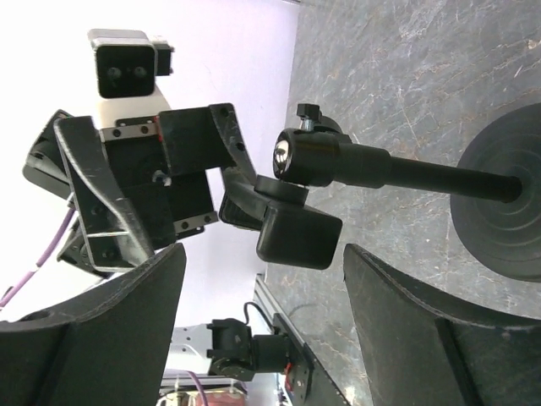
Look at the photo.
remaining TCP advance to the stand located at <493, 188>?
About 5.5 cm.
Side offset from my fingertips to the stand located at <493, 188>?
14.0 cm to the right.
